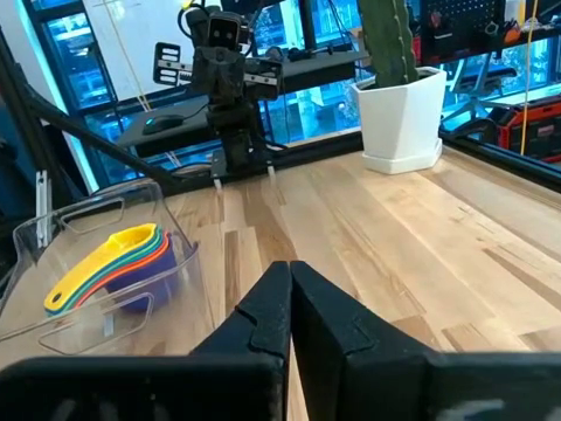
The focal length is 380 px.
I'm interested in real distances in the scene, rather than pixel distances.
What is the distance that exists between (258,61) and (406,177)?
287 millimetres

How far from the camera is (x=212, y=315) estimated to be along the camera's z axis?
38.3cm

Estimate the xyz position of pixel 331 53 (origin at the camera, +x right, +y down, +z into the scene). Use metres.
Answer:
(0.171, -0.535, 1.306)

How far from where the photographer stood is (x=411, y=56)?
1.900 feet

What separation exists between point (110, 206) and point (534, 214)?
0.698m

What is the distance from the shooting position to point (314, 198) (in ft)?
1.969

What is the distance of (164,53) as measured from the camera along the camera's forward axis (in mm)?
531

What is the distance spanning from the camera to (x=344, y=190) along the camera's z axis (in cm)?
60.6

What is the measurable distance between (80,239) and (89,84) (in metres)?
3.168

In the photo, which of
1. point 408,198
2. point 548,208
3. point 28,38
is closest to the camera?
point 548,208

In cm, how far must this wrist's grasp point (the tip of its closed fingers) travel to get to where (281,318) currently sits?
4.0

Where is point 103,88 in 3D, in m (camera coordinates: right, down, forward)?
(-1.574, -1.085, 3.258)

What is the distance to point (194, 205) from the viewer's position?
2.222 feet

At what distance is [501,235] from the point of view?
16.27 inches

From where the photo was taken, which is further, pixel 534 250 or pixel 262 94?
pixel 262 94

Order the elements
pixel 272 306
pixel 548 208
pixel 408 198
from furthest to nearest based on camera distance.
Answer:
pixel 408 198, pixel 548 208, pixel 272 306

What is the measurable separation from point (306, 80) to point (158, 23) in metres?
2.405

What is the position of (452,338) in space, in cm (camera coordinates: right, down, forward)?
(13.3, 9.9, 30.1)

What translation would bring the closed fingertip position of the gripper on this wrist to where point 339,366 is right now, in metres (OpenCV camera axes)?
(0.007, 0.006, -0.048)

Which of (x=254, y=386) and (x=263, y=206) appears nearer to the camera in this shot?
(x=254, y=386)

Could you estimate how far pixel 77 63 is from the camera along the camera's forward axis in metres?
3.169

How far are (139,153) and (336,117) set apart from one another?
2.383 metres

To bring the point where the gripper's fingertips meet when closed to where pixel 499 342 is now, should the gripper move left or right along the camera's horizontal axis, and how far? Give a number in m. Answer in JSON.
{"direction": "right", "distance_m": 0.159}

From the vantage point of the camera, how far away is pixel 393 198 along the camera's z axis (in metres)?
0.547

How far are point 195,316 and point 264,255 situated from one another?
0.121 metres

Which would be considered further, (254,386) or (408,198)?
(408,198)

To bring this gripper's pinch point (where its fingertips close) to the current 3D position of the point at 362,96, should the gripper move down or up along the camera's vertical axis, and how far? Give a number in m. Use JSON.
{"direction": "up", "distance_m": 0.193}
